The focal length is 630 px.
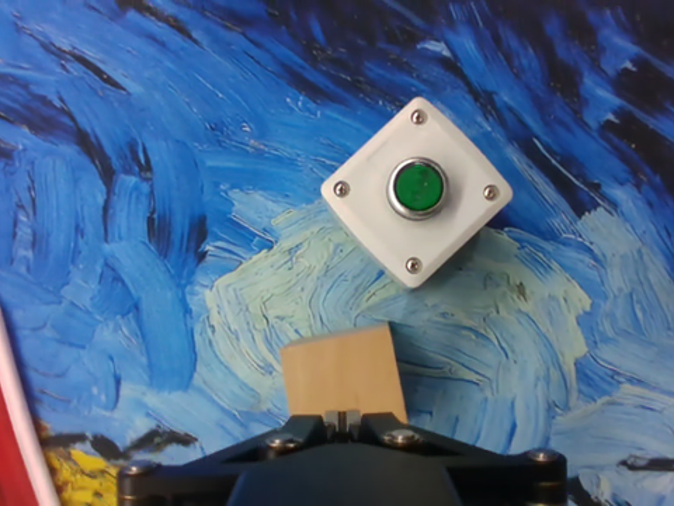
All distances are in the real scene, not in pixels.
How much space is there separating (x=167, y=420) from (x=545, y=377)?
224 mm

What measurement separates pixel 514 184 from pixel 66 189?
271mm

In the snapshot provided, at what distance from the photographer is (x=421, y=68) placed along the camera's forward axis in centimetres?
38.6

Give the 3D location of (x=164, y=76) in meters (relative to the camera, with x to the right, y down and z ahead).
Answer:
(-0.105, -0.108, 0.392)

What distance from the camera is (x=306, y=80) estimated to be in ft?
1.27

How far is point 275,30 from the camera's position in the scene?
391 millimetres

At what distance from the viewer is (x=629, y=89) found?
38.0 centimetres

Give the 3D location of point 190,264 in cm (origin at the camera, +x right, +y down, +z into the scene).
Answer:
(-8.8, 0.7, 38.5)

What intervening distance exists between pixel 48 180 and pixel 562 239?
312 millimetres

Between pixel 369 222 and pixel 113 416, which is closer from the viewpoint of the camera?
pixel 369 222

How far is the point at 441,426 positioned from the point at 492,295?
8.2 cm

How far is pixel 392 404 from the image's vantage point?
1.014 feet

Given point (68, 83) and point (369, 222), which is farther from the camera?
point (68, 83)

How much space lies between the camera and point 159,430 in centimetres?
37.9

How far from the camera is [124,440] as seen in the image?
1.245ft

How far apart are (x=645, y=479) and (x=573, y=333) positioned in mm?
92

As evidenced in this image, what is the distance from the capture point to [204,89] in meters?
0.39

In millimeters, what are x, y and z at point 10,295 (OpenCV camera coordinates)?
(-196, 26, 389)

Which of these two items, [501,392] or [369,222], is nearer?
[369,222]

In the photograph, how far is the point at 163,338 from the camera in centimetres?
38.3

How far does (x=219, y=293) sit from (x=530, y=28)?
0.25 m
